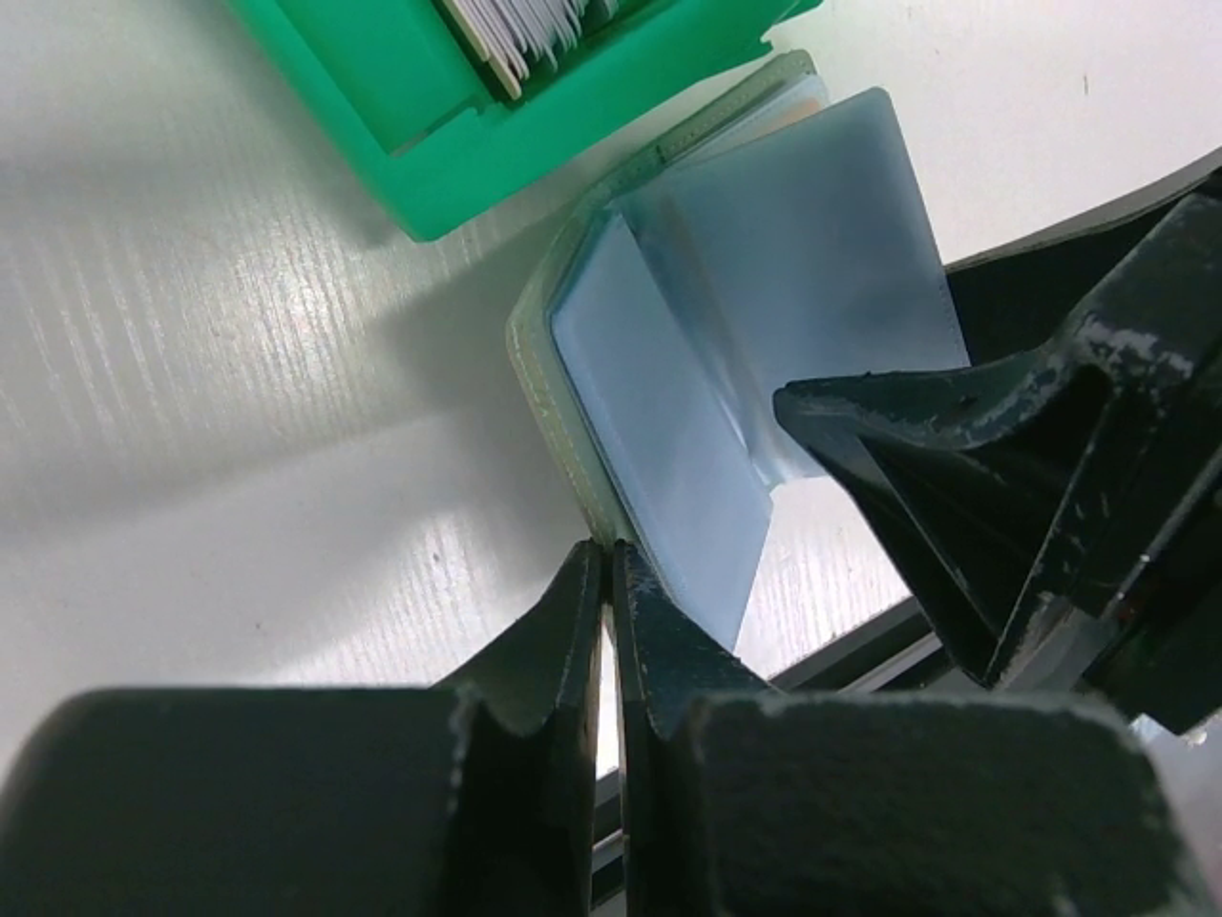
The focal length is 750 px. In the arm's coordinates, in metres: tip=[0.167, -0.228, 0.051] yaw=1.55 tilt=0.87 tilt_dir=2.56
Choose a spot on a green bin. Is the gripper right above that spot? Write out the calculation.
Green bin: at (411, 115)
Going straight down, the gripper lands at: (516, 513)
Offset right in the picture ~ -0.035 m
Offset up in the picture ~ 0.078 m
Picture right, in the arm's axes = (cos(yaw), sin(yaw)) = (cos(1.55), sin(1.55)) = (0.021, 1.000)
Picture up, in the arm's axes = (-sin(yaw), cos(yaw)) = (-1.000, 0.021)
Move = offset right * picture right + offset up * picture up = -0.035 * (0.021, 1.000) + 0.078 * (-1.000, 0.021) = (-0.079, -0.033) m
Goal = tip + move = (0.167, -0.228) + (-0.079, -0.033) = (0.088, -0.261) m
Distance to move = sqrt((-0.079)**2 + (-0.033)**2) = 0.086 m
Lined up (within 0.02 m)? 0.086 >= 0.02, so no
